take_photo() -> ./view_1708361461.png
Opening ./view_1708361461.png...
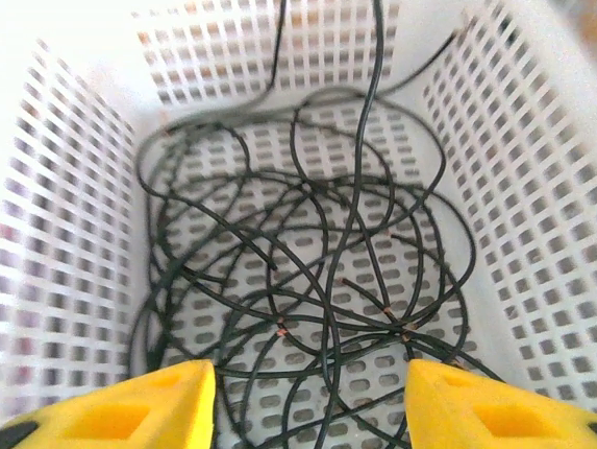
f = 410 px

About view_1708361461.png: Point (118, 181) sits 0.238 m from the camera.
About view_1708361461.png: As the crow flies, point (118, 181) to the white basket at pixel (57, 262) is 0.073 m.
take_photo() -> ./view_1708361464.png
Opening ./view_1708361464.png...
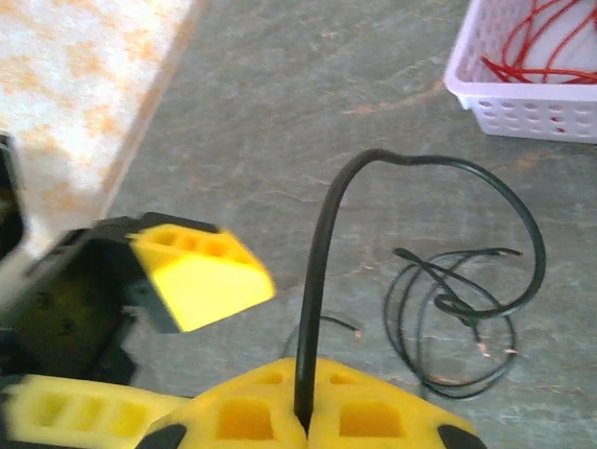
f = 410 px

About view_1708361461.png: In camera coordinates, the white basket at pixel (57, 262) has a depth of 0.177 m.
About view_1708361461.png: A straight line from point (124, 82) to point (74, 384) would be 0.173 m long.
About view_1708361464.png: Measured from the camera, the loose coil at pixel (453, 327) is 0.296 m away.
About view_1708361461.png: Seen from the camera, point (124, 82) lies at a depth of 0.250 m.
